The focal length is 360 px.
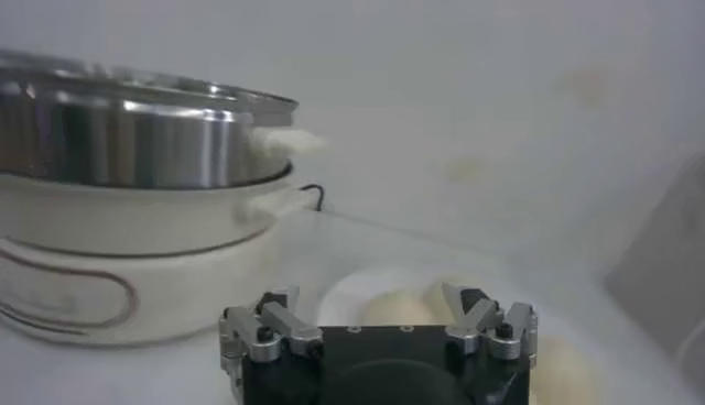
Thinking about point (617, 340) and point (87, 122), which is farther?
point (617, 340)

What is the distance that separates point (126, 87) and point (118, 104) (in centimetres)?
1.3

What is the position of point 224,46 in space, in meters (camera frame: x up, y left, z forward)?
(0.317, 0.256, 0.703)

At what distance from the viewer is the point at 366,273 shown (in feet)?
1.67

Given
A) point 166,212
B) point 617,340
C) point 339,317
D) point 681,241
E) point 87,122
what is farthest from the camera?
point 681,241

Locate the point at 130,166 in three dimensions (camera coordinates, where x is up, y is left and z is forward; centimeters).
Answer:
(3.0, 15.9, 25.5)

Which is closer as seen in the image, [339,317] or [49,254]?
[49,254]

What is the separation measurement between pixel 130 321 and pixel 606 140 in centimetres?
69.4

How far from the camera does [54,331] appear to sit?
0.28 m

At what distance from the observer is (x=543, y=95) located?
0.59 m

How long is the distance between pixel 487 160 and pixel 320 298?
1.279ft

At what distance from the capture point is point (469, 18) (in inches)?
23.45

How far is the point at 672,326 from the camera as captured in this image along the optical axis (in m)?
0.63

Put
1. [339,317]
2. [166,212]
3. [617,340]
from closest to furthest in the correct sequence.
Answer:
[166,212]
[339,317]
[617,340]

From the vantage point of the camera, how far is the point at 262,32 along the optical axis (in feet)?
2.23

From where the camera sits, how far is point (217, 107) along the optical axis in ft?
0.92

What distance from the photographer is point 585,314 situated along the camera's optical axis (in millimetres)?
579

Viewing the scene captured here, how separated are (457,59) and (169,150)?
1.684 ft

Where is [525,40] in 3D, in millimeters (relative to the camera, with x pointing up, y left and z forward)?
(274, -276, 583)

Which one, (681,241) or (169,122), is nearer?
(169,122)

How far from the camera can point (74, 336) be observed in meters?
0.28

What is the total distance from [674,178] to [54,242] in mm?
800

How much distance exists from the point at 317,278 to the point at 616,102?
543 mm
